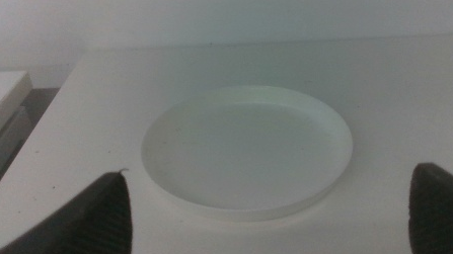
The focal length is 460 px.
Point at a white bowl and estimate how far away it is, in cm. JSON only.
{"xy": [248, 148], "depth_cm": 42.9}
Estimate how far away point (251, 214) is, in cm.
34.0
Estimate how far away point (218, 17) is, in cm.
62.6
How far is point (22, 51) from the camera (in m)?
0.64
